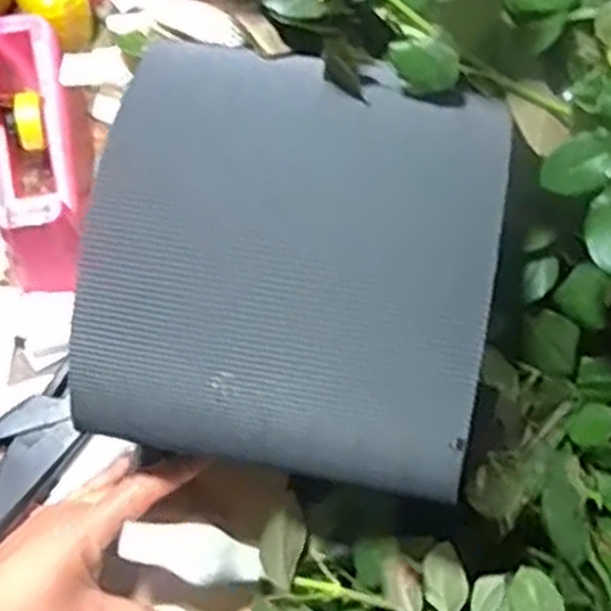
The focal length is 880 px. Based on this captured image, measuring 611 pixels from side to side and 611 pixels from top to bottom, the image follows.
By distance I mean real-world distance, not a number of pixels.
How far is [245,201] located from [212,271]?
0.143ft

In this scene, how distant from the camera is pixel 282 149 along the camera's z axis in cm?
49.0

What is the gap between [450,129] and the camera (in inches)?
18.58

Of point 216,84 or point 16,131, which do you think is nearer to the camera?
point 216,84

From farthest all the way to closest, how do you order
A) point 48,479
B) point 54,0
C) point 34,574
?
1. point 54,0
2. point 48,479
3. point 34,574

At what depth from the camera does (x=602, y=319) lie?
0.54 metres

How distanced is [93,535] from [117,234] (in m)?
0.18

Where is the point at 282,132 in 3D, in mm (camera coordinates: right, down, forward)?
(-13, -97, 491)

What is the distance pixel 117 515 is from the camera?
0.53 metres

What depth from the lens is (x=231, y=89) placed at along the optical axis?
19.51 inches

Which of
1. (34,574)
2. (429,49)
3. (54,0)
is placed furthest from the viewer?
(54,0)

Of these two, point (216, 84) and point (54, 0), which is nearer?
point (216, 84)

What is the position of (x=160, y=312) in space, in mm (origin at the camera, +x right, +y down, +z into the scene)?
(-78, 3, 473)

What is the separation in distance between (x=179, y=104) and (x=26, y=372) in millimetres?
301

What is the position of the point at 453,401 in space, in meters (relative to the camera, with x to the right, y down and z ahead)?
(0.074, 0.048, 0.448)

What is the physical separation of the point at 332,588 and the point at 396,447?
0.417 feet

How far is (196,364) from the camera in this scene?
0.47 meters

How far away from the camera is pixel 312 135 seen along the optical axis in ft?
1.61

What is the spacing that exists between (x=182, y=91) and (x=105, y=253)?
0.335 ft

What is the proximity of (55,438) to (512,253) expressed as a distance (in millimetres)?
354

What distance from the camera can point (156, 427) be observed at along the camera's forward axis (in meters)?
0.47

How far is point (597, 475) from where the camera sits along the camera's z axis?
23.82 inches
